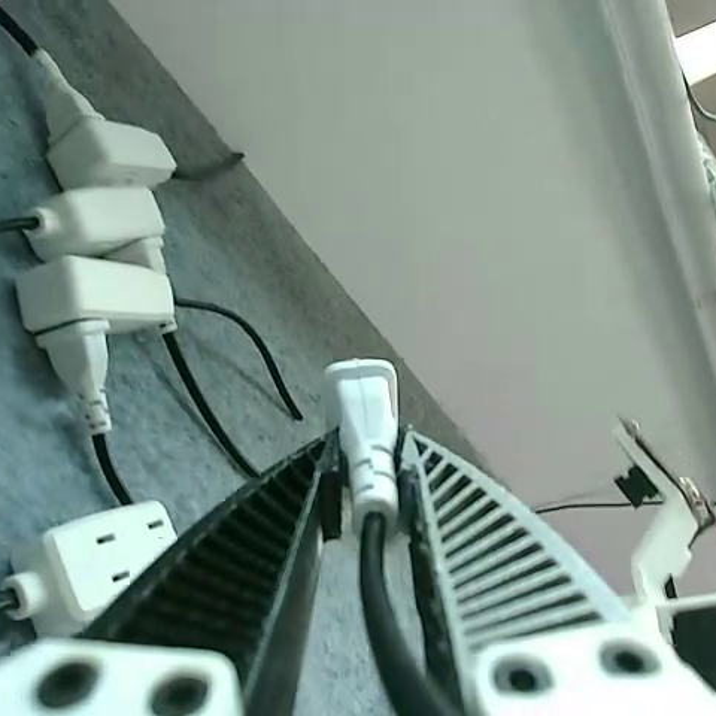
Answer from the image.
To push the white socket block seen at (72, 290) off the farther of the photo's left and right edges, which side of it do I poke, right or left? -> Left.
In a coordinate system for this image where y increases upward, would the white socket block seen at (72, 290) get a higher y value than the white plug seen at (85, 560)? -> Yes.
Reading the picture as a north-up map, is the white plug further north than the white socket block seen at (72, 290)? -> No.
